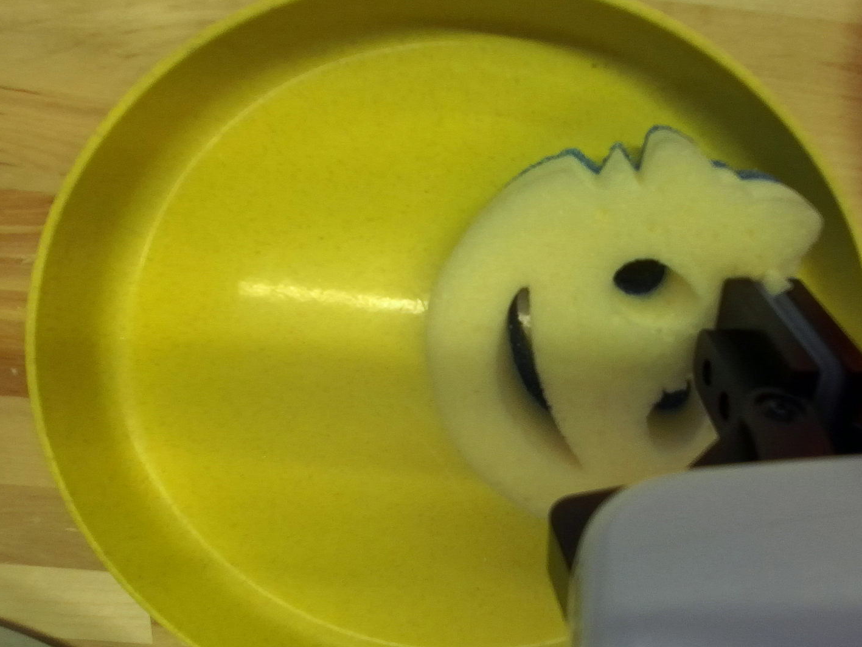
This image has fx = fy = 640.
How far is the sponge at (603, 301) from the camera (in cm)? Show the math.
True span ≈ 10.4 cm
Edge pixels: (503, 492), (689, 139)
Apparent span = √((689 - 503)² + (492 - 139)²) = 399 px
Depth = focal length × true span / apparent span = 640 × 10.4 / 399 = 16.7 cm
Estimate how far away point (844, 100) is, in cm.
18.6
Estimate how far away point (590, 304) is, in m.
0.157
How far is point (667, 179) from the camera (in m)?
0.145
